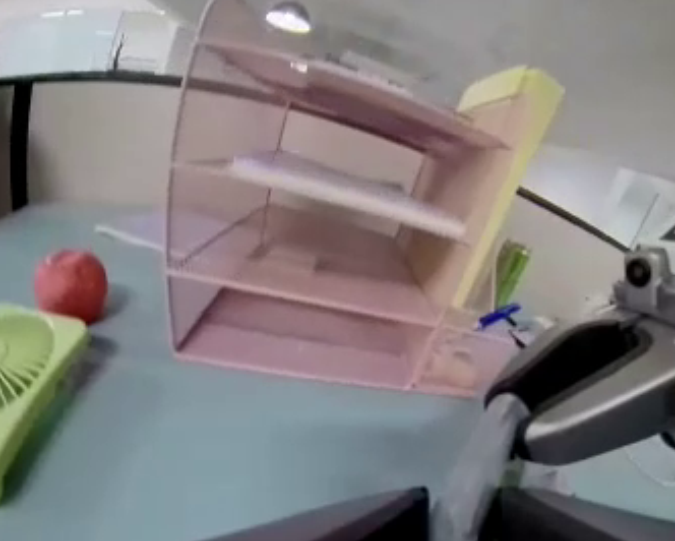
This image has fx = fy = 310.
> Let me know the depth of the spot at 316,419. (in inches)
I'd say 9.8 in.
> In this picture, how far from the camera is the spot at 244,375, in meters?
Its depth is about 0.285 m.
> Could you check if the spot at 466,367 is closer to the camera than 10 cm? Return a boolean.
false
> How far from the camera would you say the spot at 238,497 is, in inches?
It's roughly 6.9 in from the lens.
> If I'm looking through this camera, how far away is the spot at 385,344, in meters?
I'd say 0.370 m.
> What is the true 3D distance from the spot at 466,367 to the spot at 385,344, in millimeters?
Around 110 mm, point to point.
